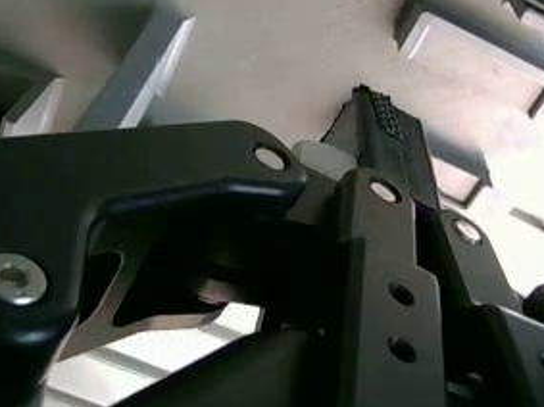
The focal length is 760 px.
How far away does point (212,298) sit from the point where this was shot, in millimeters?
About 117 mm
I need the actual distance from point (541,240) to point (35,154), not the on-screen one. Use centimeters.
About 25.8 cm
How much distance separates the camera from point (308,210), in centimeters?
About 11.9 cm
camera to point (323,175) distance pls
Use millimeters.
About 132 mm
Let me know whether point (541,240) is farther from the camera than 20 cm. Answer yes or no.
Yes
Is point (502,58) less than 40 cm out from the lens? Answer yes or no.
Yes
